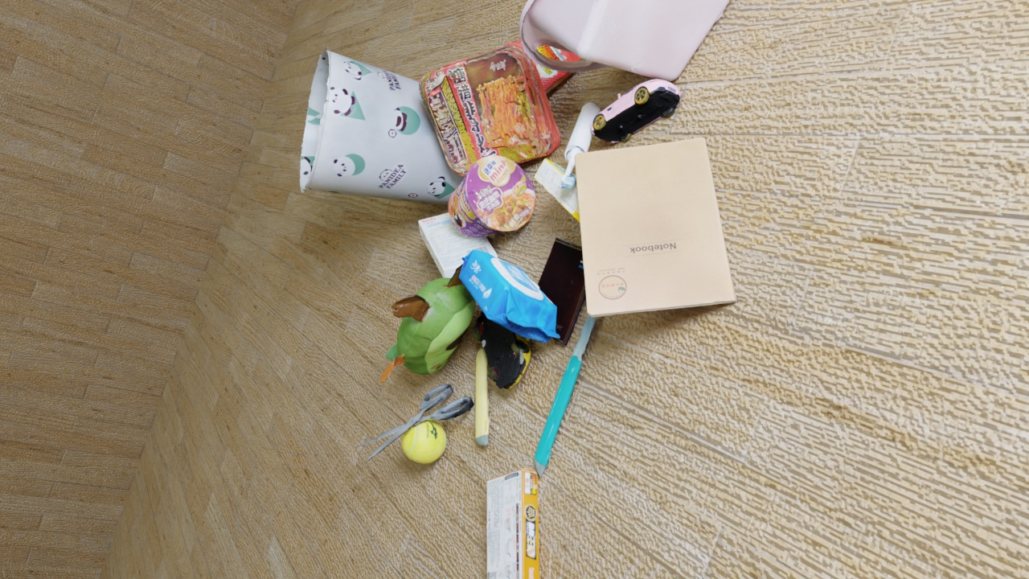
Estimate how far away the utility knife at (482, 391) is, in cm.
102.8
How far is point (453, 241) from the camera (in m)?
1.12
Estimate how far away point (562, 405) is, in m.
0.88
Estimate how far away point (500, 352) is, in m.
0.97
